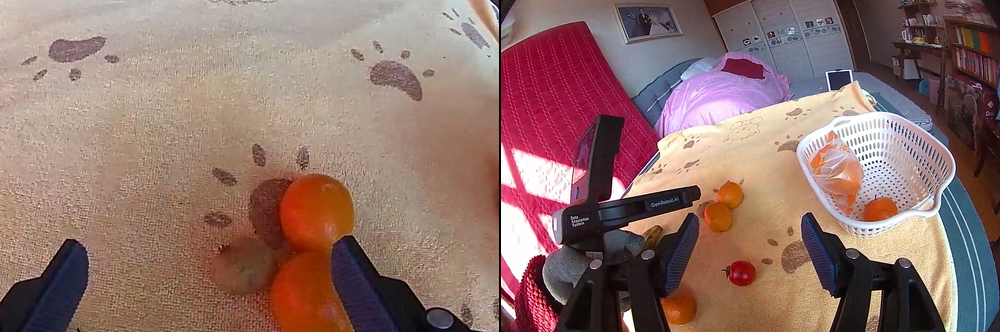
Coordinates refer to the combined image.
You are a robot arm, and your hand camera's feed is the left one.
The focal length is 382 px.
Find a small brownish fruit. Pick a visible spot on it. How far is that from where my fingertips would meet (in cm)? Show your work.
Where the fingertips would meet: pixel (208, 240), depth ≈ 13.1 cm
Small brownish fruit: pixel (242, 273), depth ≈ 16.3 cm
Ahead = object depth - fingertip depth = 16.3 - 13.1 = 3.2 cm
Right of the fingertips ≈ 1.5 cm
Down from the fingertips ≈ 2.4 cm
Straight-line distance = sqrt(ahead^2 + right^2 + down^2) = sqrt(3.2^2 + 1.5^2 + 2.4^2) = 4.3 cm
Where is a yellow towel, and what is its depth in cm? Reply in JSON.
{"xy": [102, 130], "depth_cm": 21.7}
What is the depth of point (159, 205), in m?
0.194
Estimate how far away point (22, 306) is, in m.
0.076
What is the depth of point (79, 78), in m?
0.237
